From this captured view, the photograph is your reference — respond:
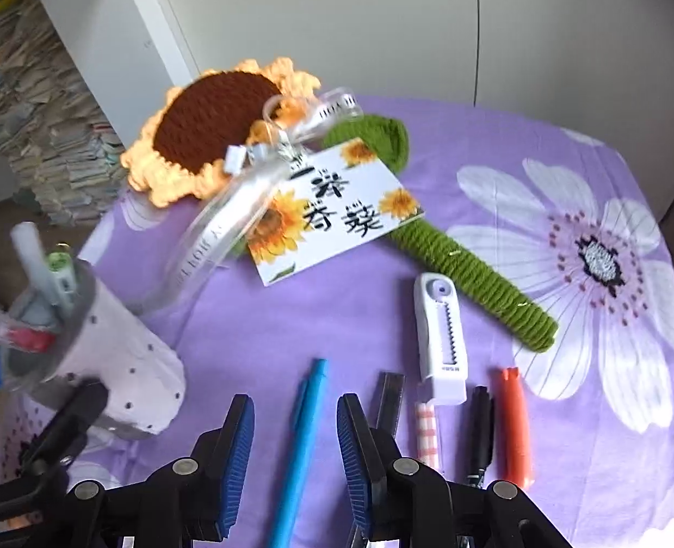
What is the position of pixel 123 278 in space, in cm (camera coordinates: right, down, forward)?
(-17.9, 0.0, 24.2)

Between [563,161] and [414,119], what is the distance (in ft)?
0.530

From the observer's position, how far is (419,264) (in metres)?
0.216

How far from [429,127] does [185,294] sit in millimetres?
274

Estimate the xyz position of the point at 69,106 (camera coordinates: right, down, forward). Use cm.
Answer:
(-70.4, -50.1, 62.2)

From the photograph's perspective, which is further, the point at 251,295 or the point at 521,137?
the point at 521,137

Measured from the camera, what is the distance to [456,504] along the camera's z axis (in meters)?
0.069

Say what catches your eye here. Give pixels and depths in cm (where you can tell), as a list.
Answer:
- pen holder (104, 364): 11.6 cm
- tabletop (572, 489)
- black pens (480, 440): 14.3 cm
- blue pen (295, 475): 14.2 cm

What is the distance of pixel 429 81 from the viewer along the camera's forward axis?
499 mm

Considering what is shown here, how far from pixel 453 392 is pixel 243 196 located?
16.0 cm

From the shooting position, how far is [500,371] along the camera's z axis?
0.553 feet

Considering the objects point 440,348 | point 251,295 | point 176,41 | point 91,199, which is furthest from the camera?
point 91,199

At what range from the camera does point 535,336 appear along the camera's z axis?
16.4 centimetres

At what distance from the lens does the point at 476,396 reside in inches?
6.23

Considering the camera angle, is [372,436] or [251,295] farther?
[251,295]

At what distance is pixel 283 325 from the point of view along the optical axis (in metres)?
0.200

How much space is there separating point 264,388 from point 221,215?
104mm

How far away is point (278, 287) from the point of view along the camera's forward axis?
216 mm
